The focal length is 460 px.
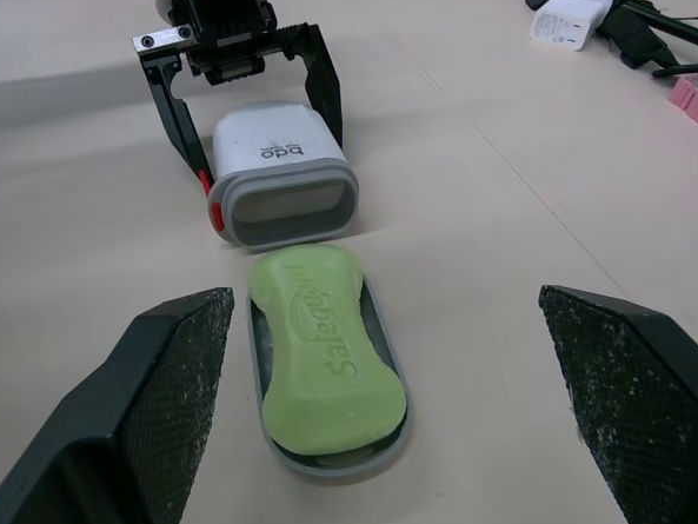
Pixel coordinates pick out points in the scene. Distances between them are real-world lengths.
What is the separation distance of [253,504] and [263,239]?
11.9cm

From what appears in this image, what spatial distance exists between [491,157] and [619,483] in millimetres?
230

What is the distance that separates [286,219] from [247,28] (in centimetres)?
10.8

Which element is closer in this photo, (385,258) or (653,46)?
(385,258)

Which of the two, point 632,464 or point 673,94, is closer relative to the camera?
point 632,464

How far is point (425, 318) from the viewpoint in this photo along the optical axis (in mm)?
183

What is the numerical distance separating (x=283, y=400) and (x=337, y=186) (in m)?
0.106

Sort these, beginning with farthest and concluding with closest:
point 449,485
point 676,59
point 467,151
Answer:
point 676,59
point 467,151
point 449,485

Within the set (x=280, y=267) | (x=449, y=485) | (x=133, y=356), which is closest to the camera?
(x=133, y=356)

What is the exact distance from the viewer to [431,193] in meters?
0.248

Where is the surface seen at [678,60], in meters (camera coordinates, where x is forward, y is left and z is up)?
(0.399, -0.285, 0.174)

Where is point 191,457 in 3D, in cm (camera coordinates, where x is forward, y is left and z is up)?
(7.7, 2.7, -3.3)

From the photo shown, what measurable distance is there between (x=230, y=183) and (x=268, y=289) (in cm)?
5.4

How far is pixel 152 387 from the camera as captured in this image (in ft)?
0.205

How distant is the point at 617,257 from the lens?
21.7 centimetres

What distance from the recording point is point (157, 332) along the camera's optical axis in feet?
0.231

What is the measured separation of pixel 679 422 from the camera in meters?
0.062

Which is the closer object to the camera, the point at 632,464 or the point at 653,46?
the point at 632,464

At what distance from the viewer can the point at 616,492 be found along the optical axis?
0.076 metres

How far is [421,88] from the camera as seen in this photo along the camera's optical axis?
347 mm

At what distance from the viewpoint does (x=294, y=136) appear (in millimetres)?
224

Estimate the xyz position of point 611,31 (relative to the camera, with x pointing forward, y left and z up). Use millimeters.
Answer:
(406, -231, 203)

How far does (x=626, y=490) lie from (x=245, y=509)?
0.096 meters
